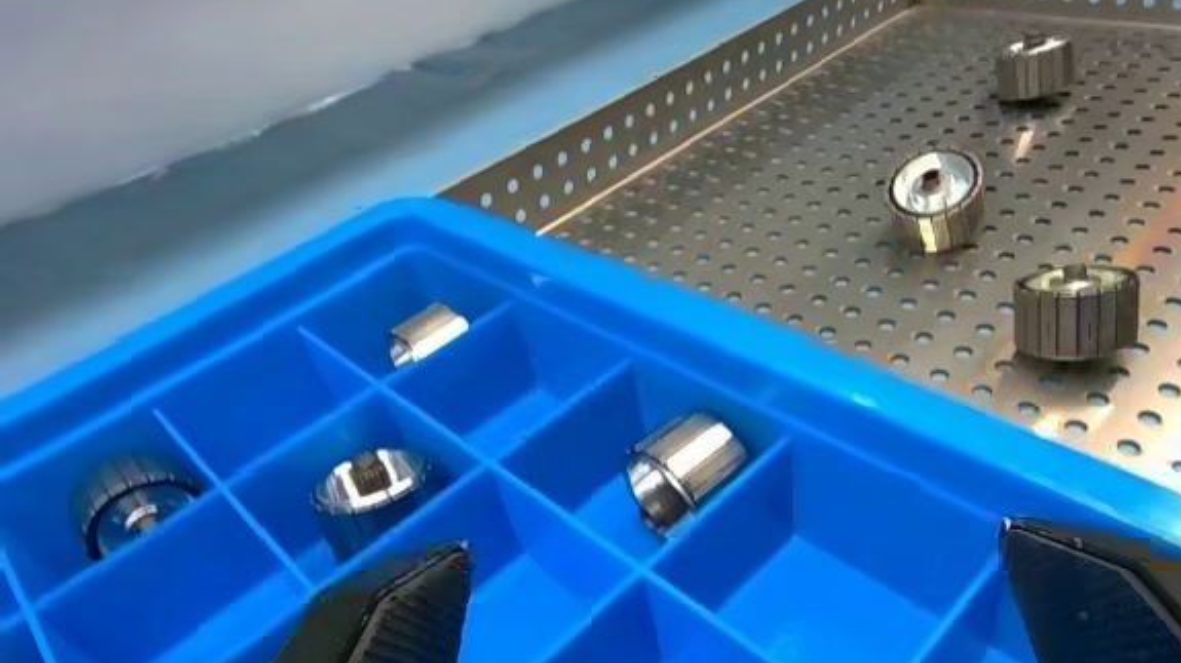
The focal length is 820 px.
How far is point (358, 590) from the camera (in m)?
0.083
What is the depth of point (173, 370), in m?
0.248
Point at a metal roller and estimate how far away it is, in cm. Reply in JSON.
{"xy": [1075, 310], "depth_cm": 24.9}
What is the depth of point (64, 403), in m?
0.232
